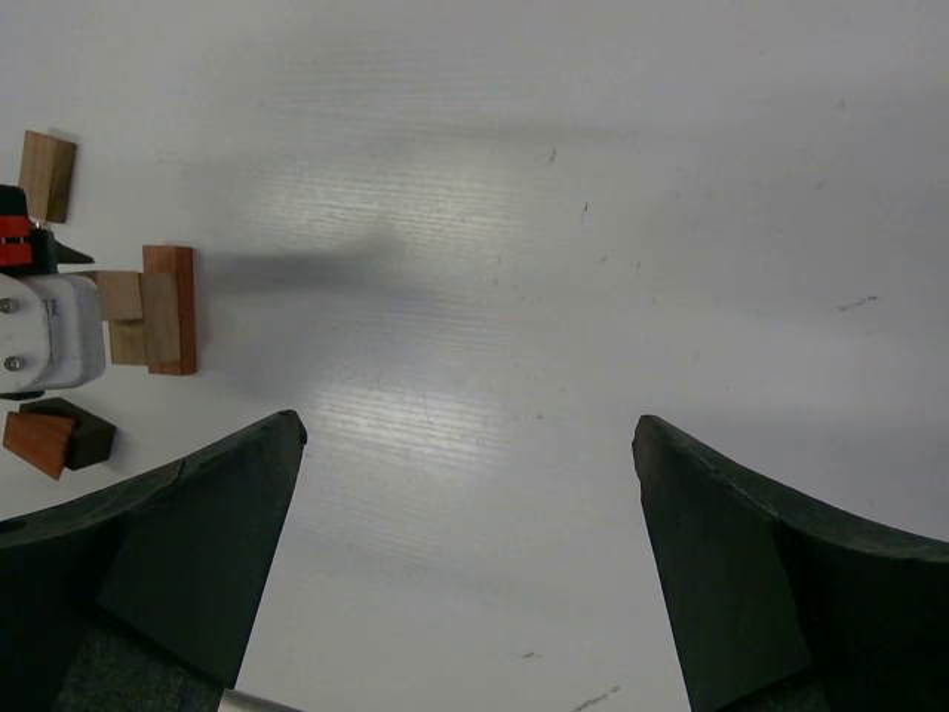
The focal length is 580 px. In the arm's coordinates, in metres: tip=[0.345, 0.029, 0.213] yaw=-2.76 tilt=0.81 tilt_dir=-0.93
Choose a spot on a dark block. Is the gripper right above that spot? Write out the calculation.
Dark block: pixel (91, 441)
Where the gripper would land: (572, 351)
Gap right in the image ~ -0.350 m
Gap up in the image ~ -0.073 m
Image right, in the arm's axes = (cos(yaw), sin(yaw)) = (cos(-2.76), sin(-2.76)) = (-0.928, -0.372)
Image up, in the arm's axes = (-sin(yaw), cos(yaw)) = (0.372, -0.928)
Move = gap right * image right + gap up * image up = -0.350 * (-0.928, -0.372) + (-0.073) * (0.372, -0.928) = (0.298, 0.198) m
New position = tip + move = (0.345, 0.029) + (0.298, 0.198) = (0.643, 0.227) m
Distance to move = sqrt(0.298**2 + 0.198**2) = 0.358 m
Lined up (within 0.02 m)? 0.358 >= 0.02, so no
